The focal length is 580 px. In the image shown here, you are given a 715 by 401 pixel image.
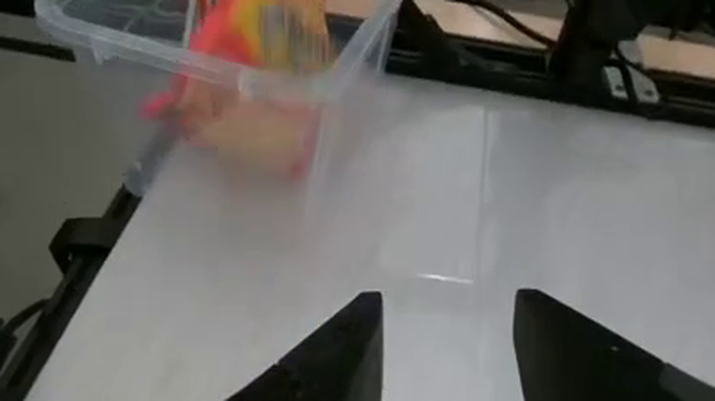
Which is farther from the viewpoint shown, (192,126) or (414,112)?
(414,112)

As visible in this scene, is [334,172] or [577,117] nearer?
[334,172]

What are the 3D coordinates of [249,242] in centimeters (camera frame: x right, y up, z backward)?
(-7.8, -3.1, -42.3)

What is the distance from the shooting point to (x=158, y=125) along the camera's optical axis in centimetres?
38.2

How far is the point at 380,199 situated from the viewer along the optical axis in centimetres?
46.5

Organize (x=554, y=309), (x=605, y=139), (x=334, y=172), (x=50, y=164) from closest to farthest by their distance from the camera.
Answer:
1. (x=554, y=309)
2. (x=334, y=172)
3. (x=605, y=139)
4. (x=50, y=164)

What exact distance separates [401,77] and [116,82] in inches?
12.23

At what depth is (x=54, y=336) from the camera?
36.2 centimetres

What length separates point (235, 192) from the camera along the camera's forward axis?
45.6 centimetres

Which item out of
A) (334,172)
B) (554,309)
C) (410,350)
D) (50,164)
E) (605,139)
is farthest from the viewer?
(50,164)

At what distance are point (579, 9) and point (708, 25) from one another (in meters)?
2.52

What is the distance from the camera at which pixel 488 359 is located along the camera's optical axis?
14.53 inches

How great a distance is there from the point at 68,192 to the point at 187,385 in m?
1.45

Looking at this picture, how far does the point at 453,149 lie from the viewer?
517 millimetres

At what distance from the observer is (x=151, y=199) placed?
1.456 feet

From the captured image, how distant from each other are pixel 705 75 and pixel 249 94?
56.4cm

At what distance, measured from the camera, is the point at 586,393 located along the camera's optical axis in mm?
72

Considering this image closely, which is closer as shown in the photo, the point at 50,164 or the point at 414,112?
the point at 414,112

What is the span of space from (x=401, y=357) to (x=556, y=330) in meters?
0.29

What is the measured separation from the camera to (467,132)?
53.7 centimetres

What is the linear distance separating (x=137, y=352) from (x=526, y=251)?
28.2 cm

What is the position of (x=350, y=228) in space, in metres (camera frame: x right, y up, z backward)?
(-0.005, -0.021, -0.441)

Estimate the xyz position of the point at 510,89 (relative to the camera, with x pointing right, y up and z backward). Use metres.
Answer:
(0.157, 0.114, -0.585)
